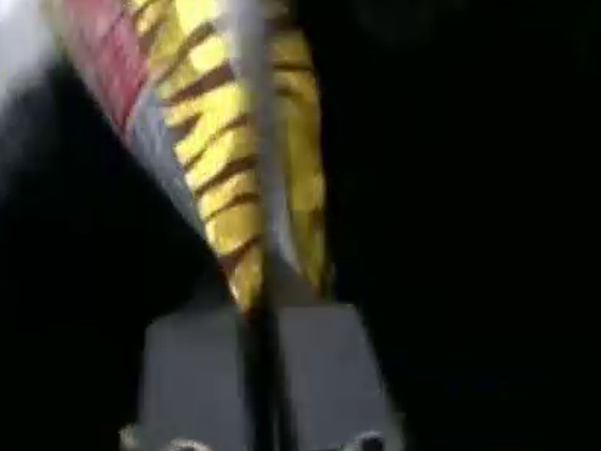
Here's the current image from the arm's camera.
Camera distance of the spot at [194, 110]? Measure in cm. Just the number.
13
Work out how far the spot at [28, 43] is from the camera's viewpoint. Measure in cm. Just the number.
48
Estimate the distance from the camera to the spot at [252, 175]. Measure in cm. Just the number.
13
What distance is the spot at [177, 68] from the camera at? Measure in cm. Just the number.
14
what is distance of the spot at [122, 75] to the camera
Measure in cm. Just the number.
14
